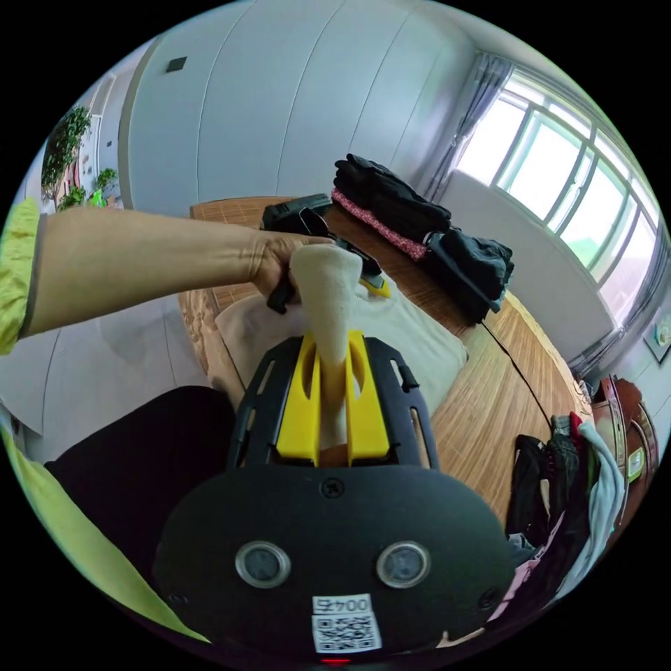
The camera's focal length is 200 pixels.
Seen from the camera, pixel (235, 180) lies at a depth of 29.6 inches.
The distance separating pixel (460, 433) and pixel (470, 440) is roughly 1.1 inches.
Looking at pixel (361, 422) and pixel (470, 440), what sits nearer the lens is pixel (361, 422).
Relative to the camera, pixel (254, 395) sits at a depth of 3.1 inches.
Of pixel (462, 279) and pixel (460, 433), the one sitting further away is pixel (462, 279).
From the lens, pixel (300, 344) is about 4.1 inches away.
